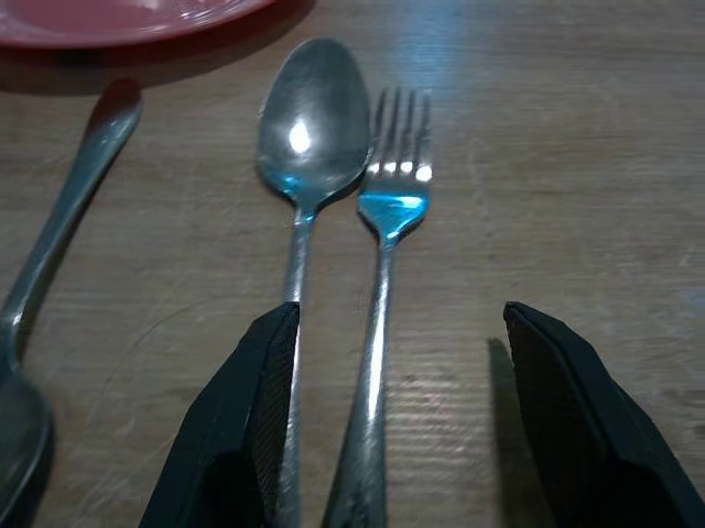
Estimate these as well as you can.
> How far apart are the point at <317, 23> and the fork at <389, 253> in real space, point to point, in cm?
13.5 centimeters
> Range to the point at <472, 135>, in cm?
16.4 centimeters
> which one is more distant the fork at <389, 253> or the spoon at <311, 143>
the spoon
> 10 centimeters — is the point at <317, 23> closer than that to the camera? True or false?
false
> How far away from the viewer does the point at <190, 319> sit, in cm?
12.1 centimeters
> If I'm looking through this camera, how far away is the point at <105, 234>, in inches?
5.4 inches
